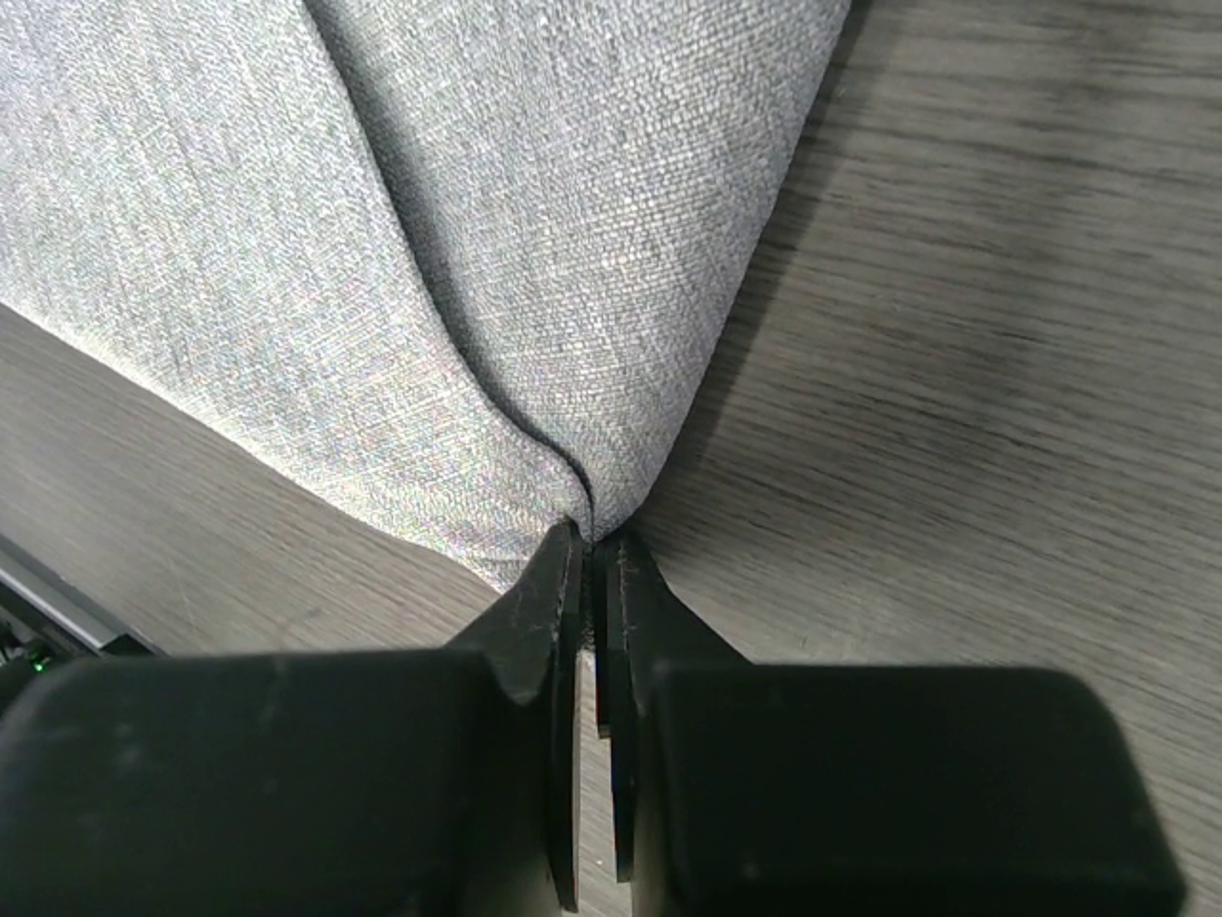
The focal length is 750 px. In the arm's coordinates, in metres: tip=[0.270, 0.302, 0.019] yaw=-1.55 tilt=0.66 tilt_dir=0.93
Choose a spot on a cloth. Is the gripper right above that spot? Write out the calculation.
Cloth: pixel (426, 247)
Spot straight below the gripper: (613, 535)
Gap right in the image ~ -0.025 m
Gap up in the image ~ 0.059 m
Image right, in the arm's axes = (cos(yaw), sin(yaw)) = (cos(-1.55), sin(-1.55)) = (0.021, -1.000)
Image up, in the arm's axes = (-sin(yaw), cos(yaw)) = (1.000, 0.021)
Move = gap right * image right + gap up * image up = -0.025 * (0.021, -1.000) + 0.059 * (1.000, 0.021) = (0.058, 0.026) m
Target = tip + move = (0.270, 0.302) + (0.058, 0.026) = (0.328, 0.328) m
Length of the move = sqrt(0.058**2 + 0.026**2) = 0.064 m
Lined up (within 0.02 m)? 0.064 >= 0.02, so no
